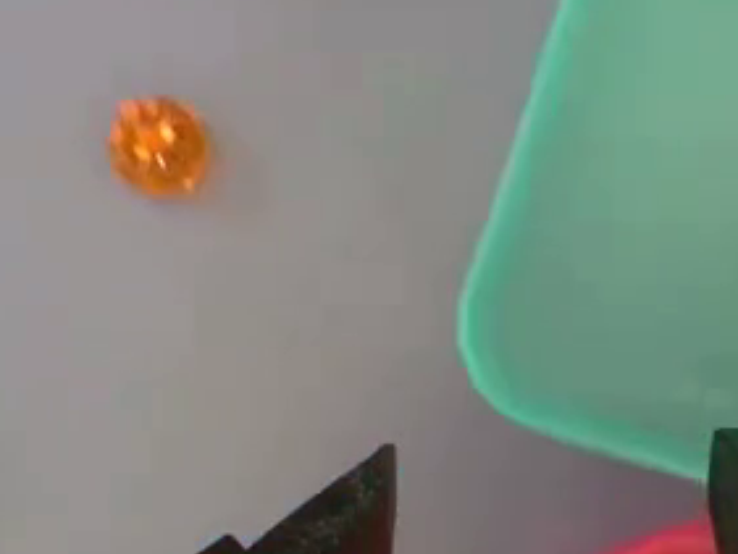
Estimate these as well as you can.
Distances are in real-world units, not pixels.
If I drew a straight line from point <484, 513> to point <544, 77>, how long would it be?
Around 113 mm.
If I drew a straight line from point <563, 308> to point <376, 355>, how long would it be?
Around 49 mm.
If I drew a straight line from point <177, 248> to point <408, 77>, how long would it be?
Around 73 mm.
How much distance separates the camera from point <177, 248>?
Around 220 mm.
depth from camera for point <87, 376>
Around 217 mm.
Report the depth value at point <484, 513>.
Around 210 mm.
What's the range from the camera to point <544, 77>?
Around 221 mm.
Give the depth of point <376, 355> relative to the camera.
Around 215 mm.
